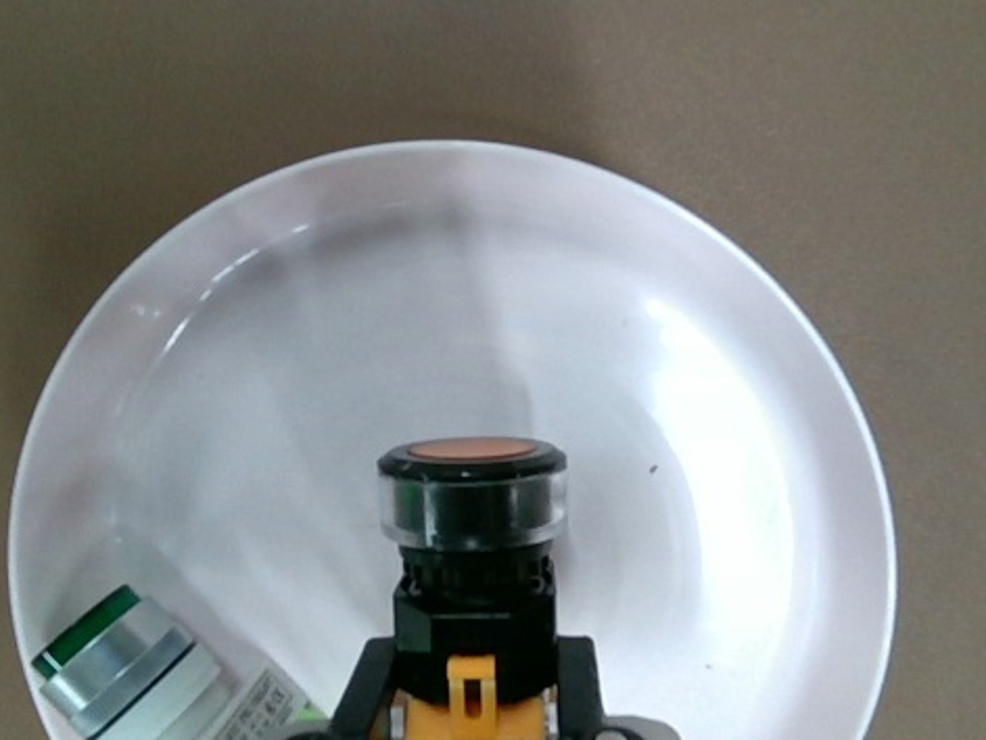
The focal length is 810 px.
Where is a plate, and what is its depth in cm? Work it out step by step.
Position in the image: (370, 299)
Endpoints: (44, 389), (885, 489)
Span in pixels = √((885 − 44)² + (489 − 389)²) = 847 px
Real span ≈ 17.2 cm
Distance = focal length × real span ÷ span in pixels = 810 × 17.2 ÷ 847 = 16.4 cm
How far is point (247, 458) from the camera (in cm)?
18.1
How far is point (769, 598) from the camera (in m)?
0.18
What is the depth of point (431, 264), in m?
0.17
